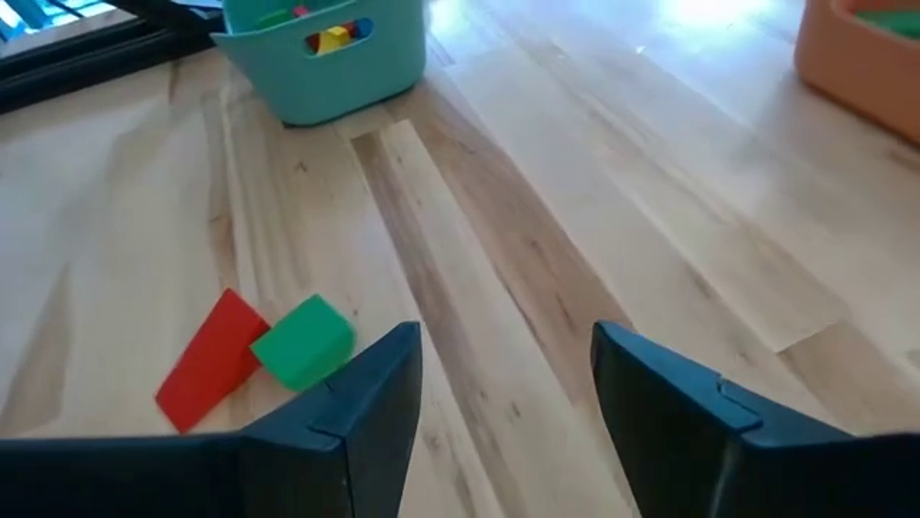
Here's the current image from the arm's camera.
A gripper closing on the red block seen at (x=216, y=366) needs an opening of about 31 mm.
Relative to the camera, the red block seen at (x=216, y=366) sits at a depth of 217 mm.
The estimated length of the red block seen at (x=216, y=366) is 64 mm.
